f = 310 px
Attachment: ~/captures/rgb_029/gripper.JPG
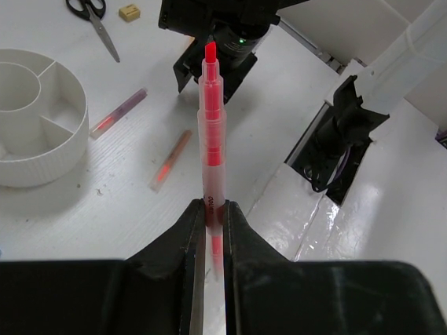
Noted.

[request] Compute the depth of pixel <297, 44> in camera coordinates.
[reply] 0.703 meters.
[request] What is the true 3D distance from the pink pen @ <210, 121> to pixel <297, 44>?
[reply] 0.677 meters.
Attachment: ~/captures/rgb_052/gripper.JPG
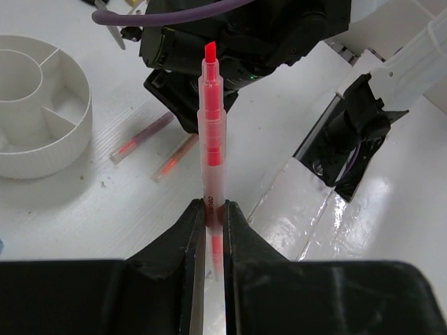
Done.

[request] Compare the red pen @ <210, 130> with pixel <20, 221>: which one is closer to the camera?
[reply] The red pen @ <210, 130>.
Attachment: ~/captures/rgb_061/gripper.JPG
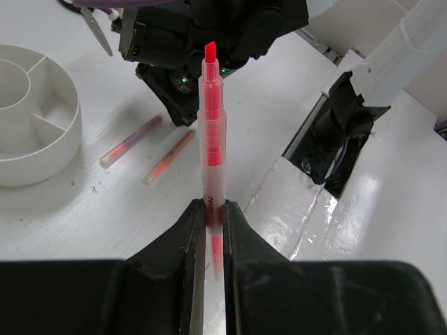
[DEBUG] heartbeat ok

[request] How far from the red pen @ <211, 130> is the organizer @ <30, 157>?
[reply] 0.278 meters.
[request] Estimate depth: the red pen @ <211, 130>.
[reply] 0.108 meters.
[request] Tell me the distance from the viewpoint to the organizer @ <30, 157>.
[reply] 0.311 meters.
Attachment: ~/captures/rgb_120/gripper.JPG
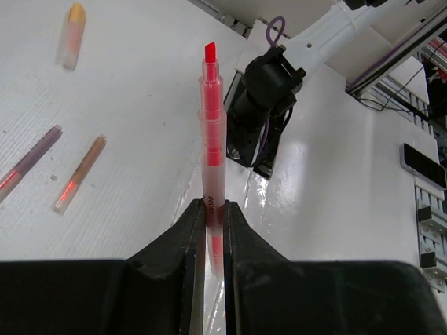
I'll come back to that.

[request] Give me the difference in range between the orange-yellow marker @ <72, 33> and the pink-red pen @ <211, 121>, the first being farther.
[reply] 0.377 meters.
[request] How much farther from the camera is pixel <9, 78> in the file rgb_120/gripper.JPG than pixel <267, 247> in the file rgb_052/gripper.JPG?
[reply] 0.325 meters.
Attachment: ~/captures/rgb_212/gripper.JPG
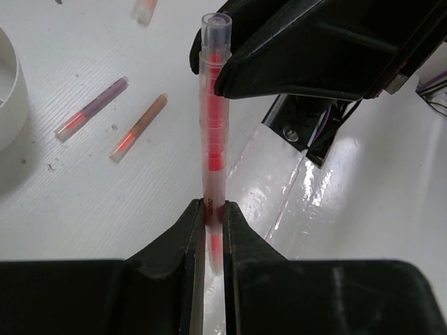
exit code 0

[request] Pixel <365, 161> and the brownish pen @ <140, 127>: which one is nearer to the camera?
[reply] The brownish pen @ <140, 127>.
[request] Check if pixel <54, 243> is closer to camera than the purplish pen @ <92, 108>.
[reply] Yes.
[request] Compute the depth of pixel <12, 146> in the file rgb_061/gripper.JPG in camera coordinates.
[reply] 0.354 meters.
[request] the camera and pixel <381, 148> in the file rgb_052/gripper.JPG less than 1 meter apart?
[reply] Yes.
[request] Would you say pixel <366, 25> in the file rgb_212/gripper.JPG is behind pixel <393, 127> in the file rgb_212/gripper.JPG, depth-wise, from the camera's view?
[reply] No.
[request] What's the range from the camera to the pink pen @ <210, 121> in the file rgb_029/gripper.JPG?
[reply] 0.106 meters.
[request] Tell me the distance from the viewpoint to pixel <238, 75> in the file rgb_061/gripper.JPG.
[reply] 0.580 meters.
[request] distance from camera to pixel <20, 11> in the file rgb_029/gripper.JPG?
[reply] 0.494 meters.
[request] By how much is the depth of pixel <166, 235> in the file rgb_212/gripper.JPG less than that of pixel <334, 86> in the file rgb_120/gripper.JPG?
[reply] 0.641 meters.
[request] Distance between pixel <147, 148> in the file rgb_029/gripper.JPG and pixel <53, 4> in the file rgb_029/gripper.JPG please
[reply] 0.306 meters.
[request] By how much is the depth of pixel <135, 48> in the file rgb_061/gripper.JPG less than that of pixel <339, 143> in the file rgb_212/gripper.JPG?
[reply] 0.277 meters.
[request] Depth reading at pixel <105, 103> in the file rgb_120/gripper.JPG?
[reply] 0.458 meters.
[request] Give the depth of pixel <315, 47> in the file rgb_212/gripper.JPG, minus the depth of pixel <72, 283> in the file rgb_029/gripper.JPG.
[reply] 0.069 meters.
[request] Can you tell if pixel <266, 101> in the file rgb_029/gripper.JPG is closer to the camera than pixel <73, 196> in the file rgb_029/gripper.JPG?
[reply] No.
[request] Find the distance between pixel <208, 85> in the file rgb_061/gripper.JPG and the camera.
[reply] 0.097 meters.
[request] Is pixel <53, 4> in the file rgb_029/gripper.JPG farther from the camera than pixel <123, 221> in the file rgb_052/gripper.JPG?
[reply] Yes.
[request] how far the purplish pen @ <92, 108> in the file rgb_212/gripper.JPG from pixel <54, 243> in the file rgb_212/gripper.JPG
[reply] 0.168 meters.
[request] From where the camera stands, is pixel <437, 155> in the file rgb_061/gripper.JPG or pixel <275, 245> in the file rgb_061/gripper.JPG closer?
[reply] Pixel <275, 245> in the file rgb_061/gripper.JPG.
